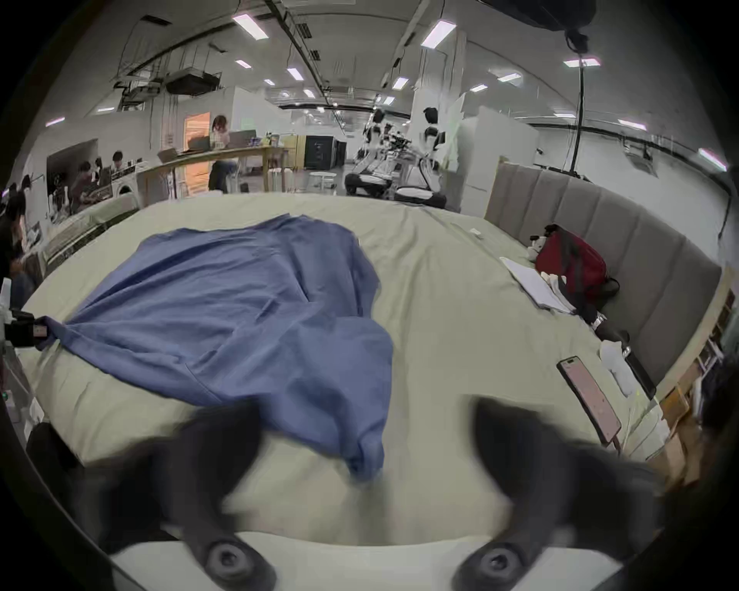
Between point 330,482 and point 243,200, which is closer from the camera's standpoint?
point 330,482

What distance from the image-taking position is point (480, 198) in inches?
104.37

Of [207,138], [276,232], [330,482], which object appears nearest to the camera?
[330,482]

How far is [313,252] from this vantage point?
1.255ft

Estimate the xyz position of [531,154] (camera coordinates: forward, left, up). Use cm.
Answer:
(211.4, -229.6, 200.6)

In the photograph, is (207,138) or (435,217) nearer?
(435,217)

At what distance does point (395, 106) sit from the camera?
543.2cm

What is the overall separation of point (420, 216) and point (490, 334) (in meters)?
0.625

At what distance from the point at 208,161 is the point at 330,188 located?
253.1 cm

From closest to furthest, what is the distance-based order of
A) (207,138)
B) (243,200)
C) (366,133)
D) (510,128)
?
1. (243,200)
2. (207,138)
3. (510,128)
4. (366,133)

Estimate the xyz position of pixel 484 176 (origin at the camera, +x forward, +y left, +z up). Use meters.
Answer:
(2.468, -1.575, 1.638)

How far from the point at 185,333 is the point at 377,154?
12.379 ft

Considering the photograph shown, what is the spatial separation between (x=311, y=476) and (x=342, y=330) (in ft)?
0.480

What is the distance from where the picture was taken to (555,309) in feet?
1.246

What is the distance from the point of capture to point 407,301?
0.336 meters

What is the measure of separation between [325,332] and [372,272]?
17.3cm

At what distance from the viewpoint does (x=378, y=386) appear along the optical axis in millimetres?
182

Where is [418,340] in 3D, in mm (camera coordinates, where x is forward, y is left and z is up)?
(272, -63, -57)

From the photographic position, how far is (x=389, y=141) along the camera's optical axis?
8.919ft

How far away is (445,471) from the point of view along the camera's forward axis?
144 millimetres

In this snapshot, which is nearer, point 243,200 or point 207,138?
point 243,200

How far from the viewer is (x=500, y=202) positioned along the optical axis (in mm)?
893

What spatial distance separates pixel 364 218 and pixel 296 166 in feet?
24.052
